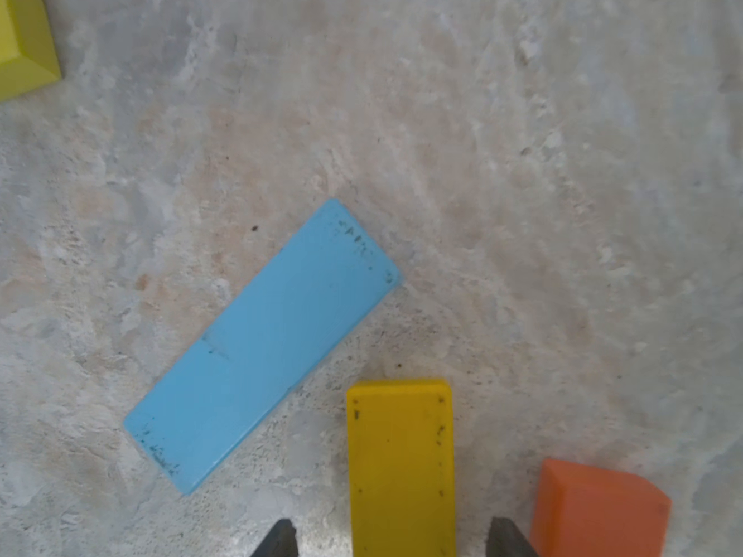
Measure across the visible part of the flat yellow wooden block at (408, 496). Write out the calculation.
Actual size ~ 2.8 cm
Edges: (350, 498), (454, 495)
Size in the image = sqrt((454 - 350)**2 + (498 - 495)**2) = 104 px
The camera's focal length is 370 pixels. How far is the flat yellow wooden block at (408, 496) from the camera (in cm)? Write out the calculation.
Depth = focal length * actual size / size in the image = 370 * 2.8 / 104 = 10.0 cm
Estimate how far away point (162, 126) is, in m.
0.119
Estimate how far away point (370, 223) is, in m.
0.115
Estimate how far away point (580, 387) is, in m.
0.111
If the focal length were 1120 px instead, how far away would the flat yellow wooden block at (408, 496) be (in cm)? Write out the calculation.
Depth = focal length * actual size / size in the image = 1120 * 2.8 / 104 = 30.2 cm
